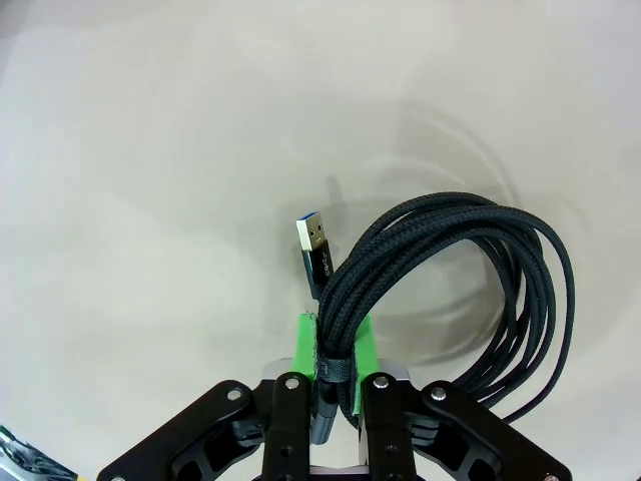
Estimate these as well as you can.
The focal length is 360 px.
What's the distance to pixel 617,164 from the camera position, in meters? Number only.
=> 0.153
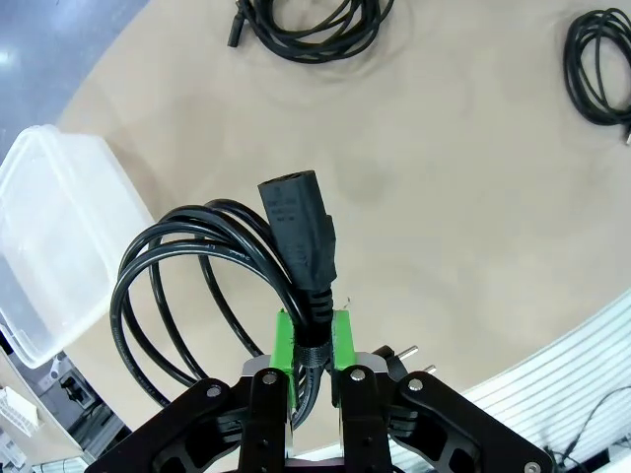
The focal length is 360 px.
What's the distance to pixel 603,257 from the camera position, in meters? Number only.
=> 0.308
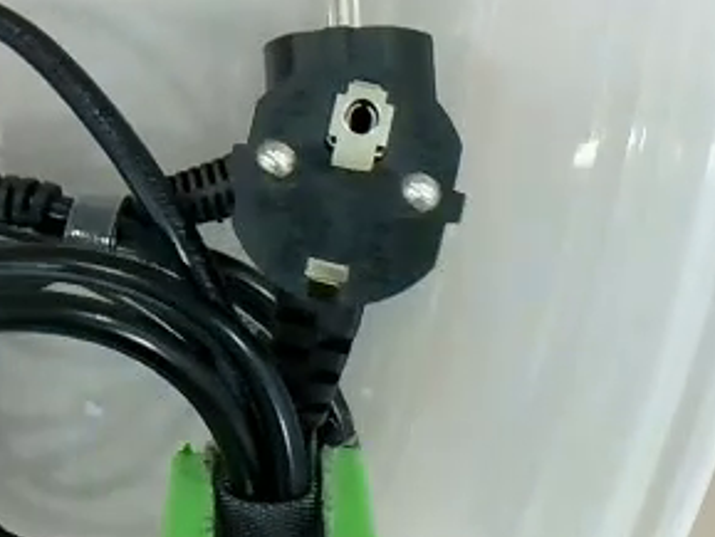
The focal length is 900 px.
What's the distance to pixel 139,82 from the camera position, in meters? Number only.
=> 0.215
